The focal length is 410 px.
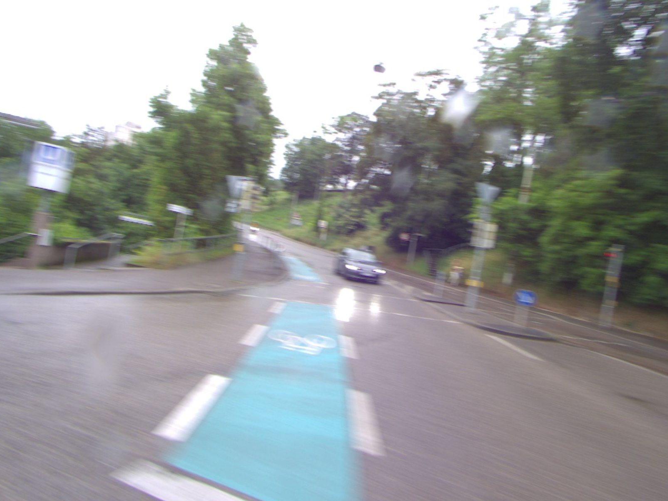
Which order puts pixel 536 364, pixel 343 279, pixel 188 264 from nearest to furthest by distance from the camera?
pixel 536 364
pixel 188 264
pixel 343 279

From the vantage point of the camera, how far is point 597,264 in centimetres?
1785

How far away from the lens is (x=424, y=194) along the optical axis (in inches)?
1374

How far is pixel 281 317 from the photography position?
8.67 metres

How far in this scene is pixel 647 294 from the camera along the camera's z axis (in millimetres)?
15917

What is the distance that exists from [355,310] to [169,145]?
11155mm

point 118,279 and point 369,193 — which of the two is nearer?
point 118,279

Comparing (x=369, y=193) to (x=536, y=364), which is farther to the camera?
(x=369, y=193)

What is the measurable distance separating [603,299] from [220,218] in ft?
63.2

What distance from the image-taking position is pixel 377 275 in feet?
63.0

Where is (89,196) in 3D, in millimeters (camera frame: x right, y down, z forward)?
(-24335, -5165, 42634)

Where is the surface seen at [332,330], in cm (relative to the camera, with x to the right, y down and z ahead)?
(-2, 151, 800)

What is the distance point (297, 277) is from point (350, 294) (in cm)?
360

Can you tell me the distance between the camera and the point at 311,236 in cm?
5770

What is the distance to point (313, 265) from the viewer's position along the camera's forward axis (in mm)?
24616

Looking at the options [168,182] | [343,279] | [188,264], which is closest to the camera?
[188,264]

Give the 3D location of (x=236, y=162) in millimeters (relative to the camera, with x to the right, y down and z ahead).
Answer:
(-5263, -4576, 22716)

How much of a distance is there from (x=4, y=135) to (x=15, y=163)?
357 centimetres

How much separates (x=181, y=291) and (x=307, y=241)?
47432mm

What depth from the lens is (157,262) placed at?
1420 centimetres

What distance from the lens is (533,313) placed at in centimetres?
1858

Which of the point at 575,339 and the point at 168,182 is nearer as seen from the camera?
the point at 575,339

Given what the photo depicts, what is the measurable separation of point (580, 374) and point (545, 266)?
16.3 metres
